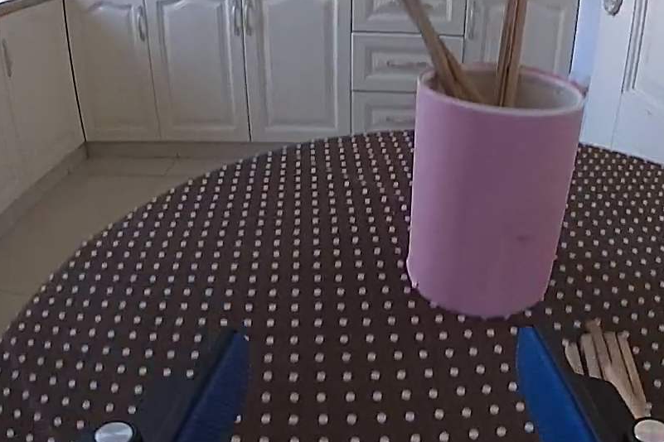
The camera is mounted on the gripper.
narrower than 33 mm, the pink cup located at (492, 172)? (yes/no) no
